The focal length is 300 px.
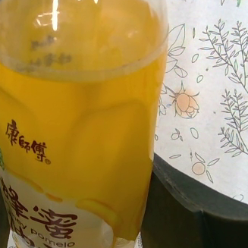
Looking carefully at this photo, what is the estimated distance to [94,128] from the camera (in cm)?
7.2

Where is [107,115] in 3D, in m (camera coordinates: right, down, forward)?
(-0.004, -0.002, 0.073)

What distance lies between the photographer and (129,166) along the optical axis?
8.8 centimetres

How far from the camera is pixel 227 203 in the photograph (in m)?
0.084

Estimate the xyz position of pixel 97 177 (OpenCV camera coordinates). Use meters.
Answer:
(-0.007, 0.015, 0.081)

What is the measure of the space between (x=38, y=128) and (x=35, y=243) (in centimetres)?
5.3

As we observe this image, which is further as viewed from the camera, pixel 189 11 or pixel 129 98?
pixel 189 11

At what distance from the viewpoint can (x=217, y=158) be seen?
0.740 ft

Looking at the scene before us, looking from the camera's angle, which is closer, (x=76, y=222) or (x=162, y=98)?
(x=76, y=222)

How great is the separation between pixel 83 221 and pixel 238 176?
6.44 inches

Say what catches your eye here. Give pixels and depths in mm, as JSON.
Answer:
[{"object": "bottle", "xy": [73, 117], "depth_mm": 69}]

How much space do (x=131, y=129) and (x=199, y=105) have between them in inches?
6.06

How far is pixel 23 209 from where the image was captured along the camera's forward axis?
0.299ft

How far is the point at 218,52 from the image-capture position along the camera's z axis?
22.6 centimetres

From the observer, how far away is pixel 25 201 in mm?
88

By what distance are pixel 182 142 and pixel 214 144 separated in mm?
23

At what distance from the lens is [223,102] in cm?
22.6

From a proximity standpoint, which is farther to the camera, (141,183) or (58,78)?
(141,183)
